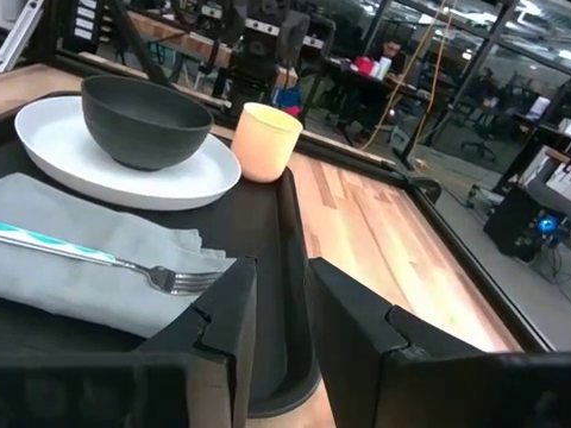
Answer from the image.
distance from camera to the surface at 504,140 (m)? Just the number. 4.28
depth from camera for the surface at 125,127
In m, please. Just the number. 0.37
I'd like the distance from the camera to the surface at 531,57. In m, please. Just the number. 4.00
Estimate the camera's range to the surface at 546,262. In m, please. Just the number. 3.26
